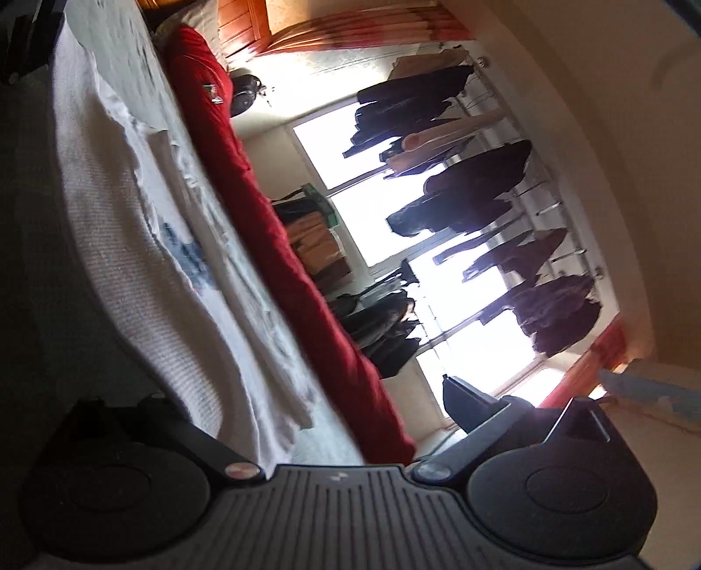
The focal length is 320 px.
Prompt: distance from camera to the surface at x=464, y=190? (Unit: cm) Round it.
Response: approximately 207 cm

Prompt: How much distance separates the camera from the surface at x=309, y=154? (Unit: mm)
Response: approximately 2982 mm

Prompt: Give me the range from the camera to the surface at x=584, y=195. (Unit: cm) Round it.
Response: approximately 166 cm

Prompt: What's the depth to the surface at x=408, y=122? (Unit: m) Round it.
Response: approximately 2.34 m

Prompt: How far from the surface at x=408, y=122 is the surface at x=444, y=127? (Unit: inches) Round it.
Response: approximately 25 in

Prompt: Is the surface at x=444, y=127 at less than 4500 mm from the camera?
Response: yes

